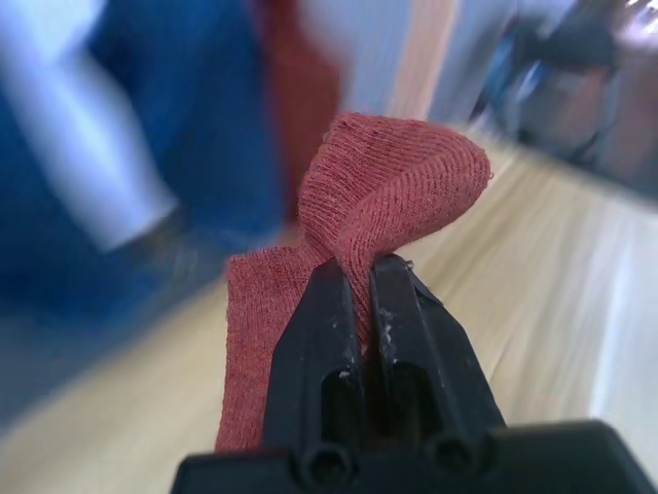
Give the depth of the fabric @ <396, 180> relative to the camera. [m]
about 0.101 m

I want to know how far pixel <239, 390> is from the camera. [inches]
about 4.0 in

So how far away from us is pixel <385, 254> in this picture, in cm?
about 9.4 cm

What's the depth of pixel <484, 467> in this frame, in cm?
about 4.5 cm

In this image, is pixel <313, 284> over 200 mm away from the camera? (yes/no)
no

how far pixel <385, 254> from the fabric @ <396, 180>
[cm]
about 2.0 cm

